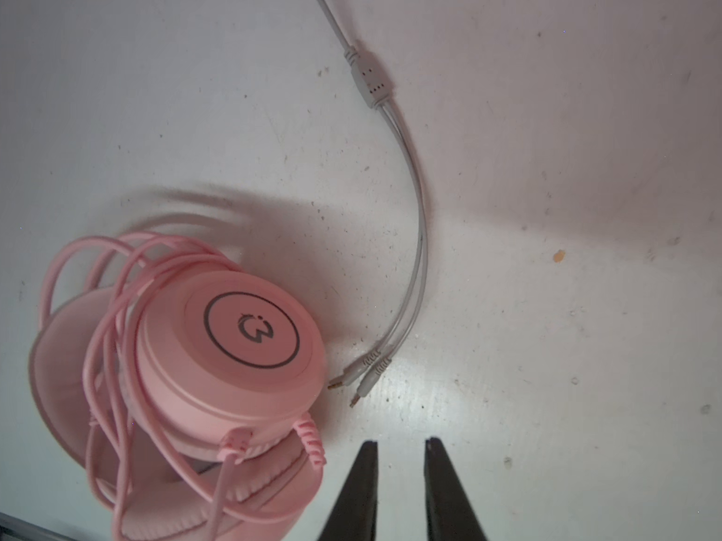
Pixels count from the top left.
Which way to the pink headphones from the tool tip, left or right?
[A] left
[B] right
Answer: [A]
how far till the fingertips are even with the pink headphones
[A] 9.6cm
[B] 4.6cm
Answer: [B]
